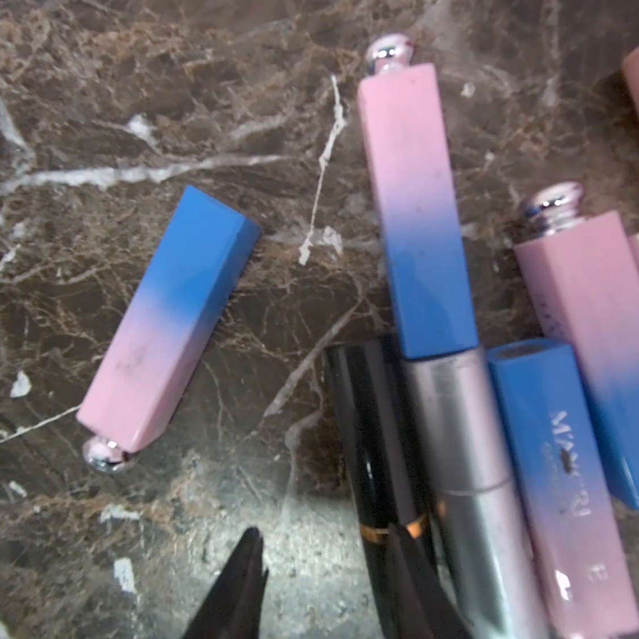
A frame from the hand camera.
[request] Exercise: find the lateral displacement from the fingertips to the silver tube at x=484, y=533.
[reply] right 1.6 inches
